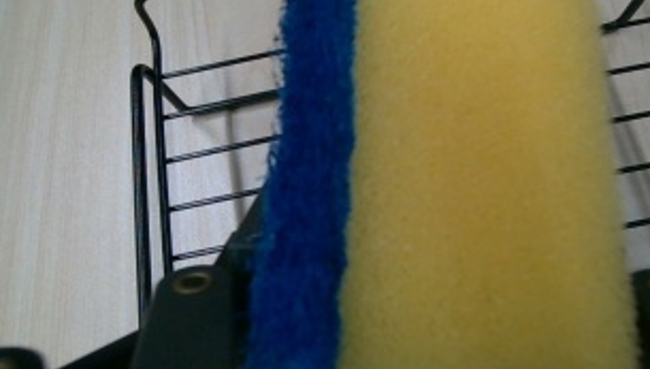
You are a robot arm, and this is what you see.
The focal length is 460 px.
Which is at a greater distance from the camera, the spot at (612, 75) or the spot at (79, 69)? the spot at (79, 69)
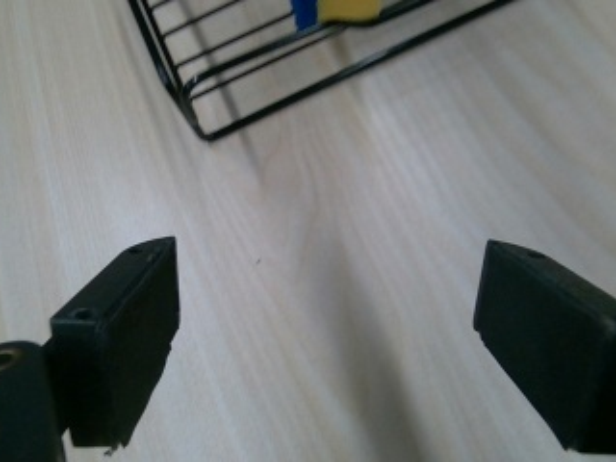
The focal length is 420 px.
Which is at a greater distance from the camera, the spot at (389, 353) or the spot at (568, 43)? the spot at (568, 43)
